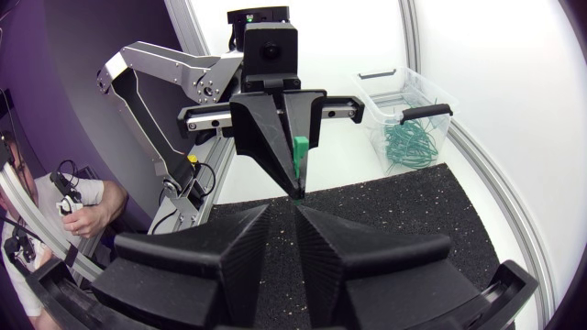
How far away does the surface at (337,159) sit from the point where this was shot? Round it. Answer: Around 54 centimeters.
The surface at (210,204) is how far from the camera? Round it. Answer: Around 50 centimeters.
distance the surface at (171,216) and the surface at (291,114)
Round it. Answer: Around 55 centimeters.
